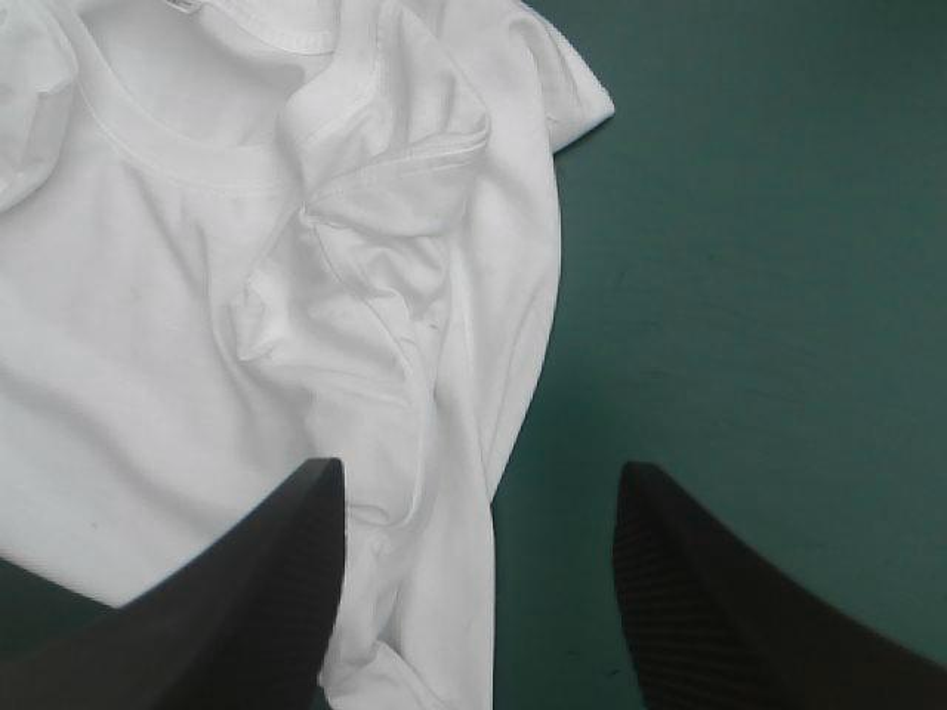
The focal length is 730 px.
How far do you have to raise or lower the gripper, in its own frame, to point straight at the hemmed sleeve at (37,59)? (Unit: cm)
up by 6.5 cm

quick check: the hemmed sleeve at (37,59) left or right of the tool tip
left

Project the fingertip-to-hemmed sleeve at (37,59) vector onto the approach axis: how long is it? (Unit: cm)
26.7 cm

